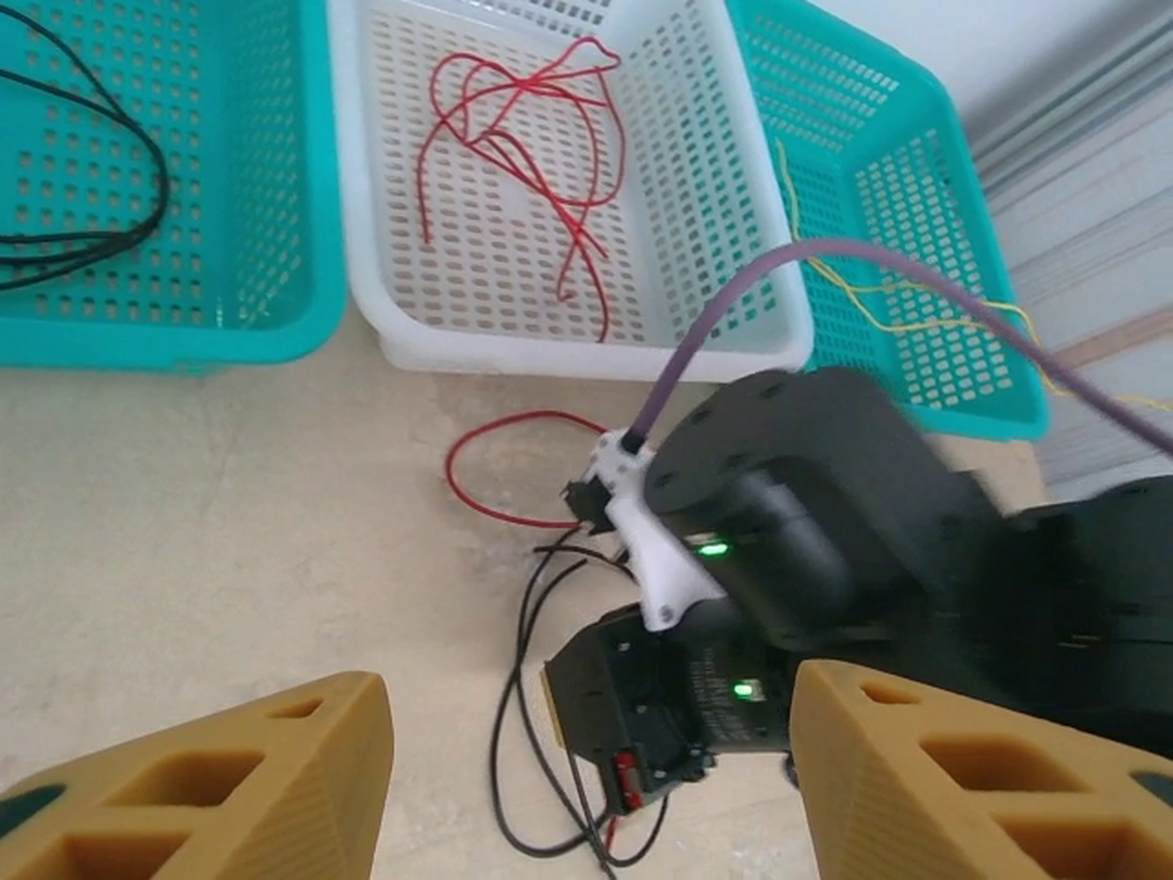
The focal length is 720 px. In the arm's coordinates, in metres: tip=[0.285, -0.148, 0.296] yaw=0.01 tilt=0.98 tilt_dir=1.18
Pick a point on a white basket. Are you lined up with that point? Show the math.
White basket: at (459, 303)
Where the gripper would land if lowered straight down: (270, 732)
Gap right in the picture ≈ 0.064 m
Gap up in the picture ≈ 0.239 m
Picture right, in the arm's axes = (cos(yaw), sin(yaw)) = (cos(0.01), sin(0.01)) = (1.000, 0.010)
Picture up, in the arm's axes = (-sin(yaw), cos(yaw)) = (-0.010, 1.000)
Move = gap right × picture right + gap up × picture up = 0.064 × (1.000, 0.010) + 0.239 × (-0.010, 1.000) = (0.062, 0.240) m
New position = tip + move = (0.285, -0.148) + (0.062, 0.240) = (0.347, 0.092) m
Length of the move = √(0.062² + 0.240²) = 0.248 m
Lined up (within 0.02 m)? 0.248 ≥ 0.02, so no
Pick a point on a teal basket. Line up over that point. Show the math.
Teal basket: at (239, 283)
Where the gripper would land if lowered straight down: (270, 732)
Gap right in the picture ≈ -0.054 m
Gap up in the picture ≈ 0.209 m
Picture right, in the arm's axes = (cos(yaw), sin(yaw)) = (cos(0.01), sin(0.01)) = (1.000, 0.010)
Picture up, in the arm's axes = (-sin(yaw), cos(yaw)) = (-0.010, 1.000)
Move = gap right × picture right + gap up × picture up = -0.054 × (1.000, 0.010) + 0.209 × (-0.010, 1.000) = (-0.056, 0.208) m
New position = tip + move = (0.285, -0.148) + (-0.056, 0.208) = (0.229, 0.060) m
Length of the move = √((-0.056)² + 0.208²) = 0.215 m
Lined up already (within 0.02 m)? 0.215 ≥ 0.02, so no
